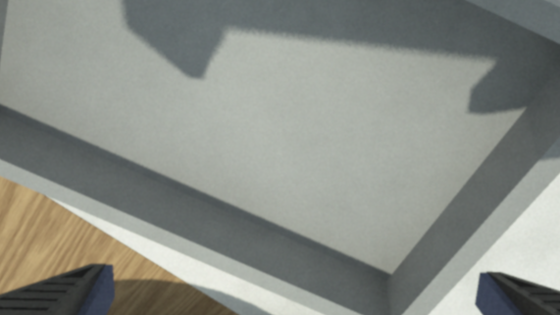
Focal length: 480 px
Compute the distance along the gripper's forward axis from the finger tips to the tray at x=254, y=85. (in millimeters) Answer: About 64 mm.
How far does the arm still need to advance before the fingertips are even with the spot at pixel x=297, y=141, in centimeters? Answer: 6.7 cm from the fingertips.
